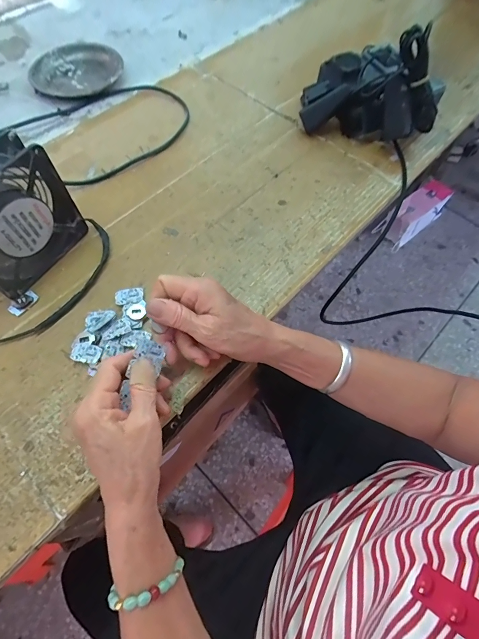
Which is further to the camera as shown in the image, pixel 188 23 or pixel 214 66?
pixel 188 23

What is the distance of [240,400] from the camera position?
1.059 meters

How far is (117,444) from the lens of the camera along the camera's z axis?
0.245 m

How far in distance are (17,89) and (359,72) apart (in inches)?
20.62

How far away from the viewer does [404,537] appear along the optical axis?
0.244 meters

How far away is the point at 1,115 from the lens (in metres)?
0.510

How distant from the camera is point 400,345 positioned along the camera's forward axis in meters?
1.213

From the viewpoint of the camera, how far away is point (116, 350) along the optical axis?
33.5 cm

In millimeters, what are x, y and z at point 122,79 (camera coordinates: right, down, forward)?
(-190, -388, 547)

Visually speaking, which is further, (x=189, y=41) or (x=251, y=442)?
(x=251, y=442)

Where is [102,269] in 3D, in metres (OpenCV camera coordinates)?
(-0.154, -0.057, 0.380)

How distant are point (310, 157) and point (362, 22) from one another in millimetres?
511

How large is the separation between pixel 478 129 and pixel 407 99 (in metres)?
1.450

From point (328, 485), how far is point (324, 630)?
24.0 cm

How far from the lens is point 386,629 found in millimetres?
216

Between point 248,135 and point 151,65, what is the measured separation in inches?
9.60

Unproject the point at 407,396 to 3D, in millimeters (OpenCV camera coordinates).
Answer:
(173, 80, 347)

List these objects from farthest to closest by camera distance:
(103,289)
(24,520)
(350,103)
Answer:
1. (350,103)
2. (103,289)
3. (24,520)

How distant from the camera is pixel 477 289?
1.307m

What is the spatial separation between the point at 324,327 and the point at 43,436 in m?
1.054

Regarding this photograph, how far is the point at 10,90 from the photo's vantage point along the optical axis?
1.735 feet

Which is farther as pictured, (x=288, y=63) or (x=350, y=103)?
(x=288, y=63)

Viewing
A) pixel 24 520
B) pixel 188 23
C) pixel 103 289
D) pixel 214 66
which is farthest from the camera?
pixel 188 23
